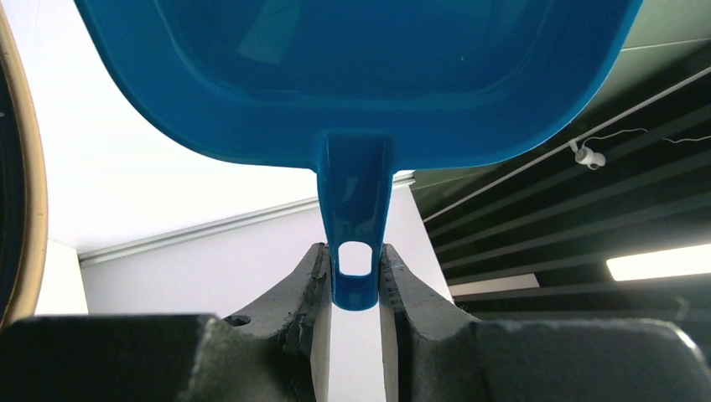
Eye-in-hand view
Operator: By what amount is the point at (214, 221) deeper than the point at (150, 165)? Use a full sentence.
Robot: The additional distance from the camera to the point at (214, 221), beyond the point at (150, 165), is 22cm.
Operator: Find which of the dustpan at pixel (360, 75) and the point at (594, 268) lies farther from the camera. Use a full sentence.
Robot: When the dustpan at pixel (360, 75) and the point at (594, 268) are compared by camera distance, the farther is the point at (594, 268).
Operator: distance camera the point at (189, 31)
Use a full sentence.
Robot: The point at (189, 31) lies at roughly 10cm from the camera.
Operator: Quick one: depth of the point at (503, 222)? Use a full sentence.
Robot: Seen from the camera, the point at (503, 222) lies at a depth of 273cm.
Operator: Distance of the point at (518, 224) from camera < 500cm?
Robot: yes
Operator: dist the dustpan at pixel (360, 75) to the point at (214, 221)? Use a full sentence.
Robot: Measured in 3D, the distance from the dustpan at pixel (360, 75) to the point at (214, 221) is 84cm.
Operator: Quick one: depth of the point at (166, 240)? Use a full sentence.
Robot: The estimated depth of the point at (166, 240) from the camera is 85cm.
